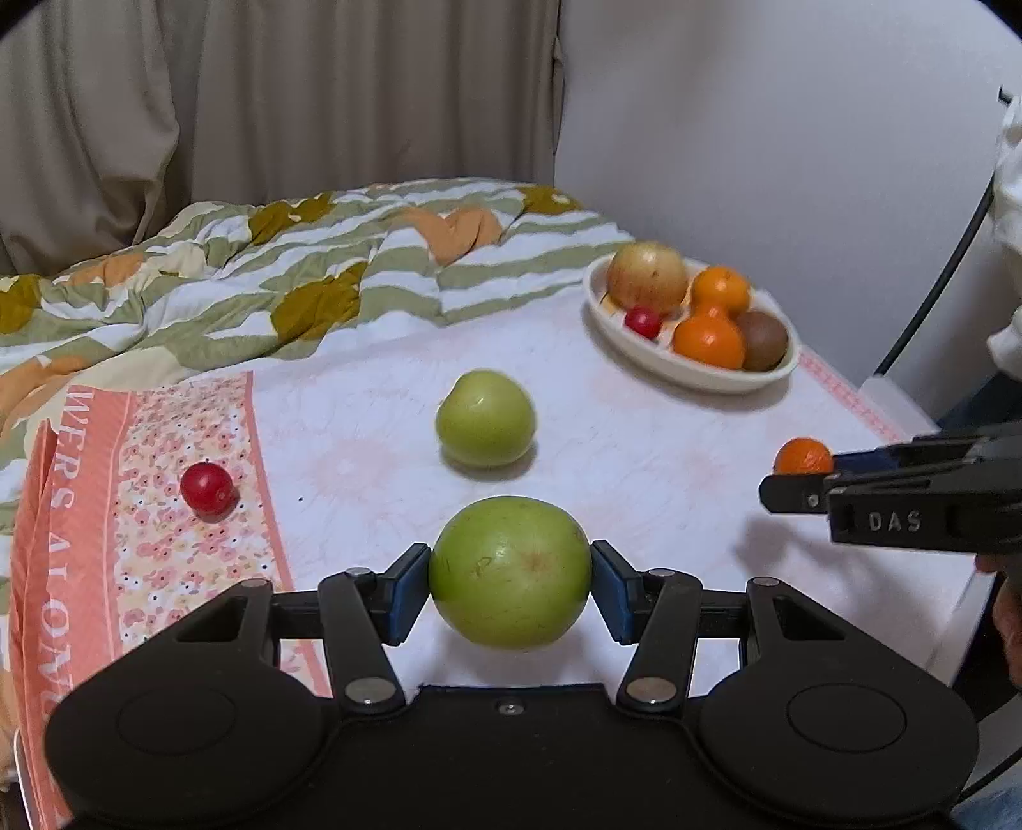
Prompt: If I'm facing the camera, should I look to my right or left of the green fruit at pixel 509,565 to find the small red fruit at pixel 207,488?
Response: right

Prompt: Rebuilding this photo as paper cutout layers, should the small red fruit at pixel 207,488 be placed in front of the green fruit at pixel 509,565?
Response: no

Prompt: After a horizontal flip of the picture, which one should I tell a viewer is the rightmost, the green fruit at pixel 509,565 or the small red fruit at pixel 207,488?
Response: the small red fruit

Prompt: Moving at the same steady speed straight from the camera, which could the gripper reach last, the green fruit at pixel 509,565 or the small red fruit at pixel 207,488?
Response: the small red fruit

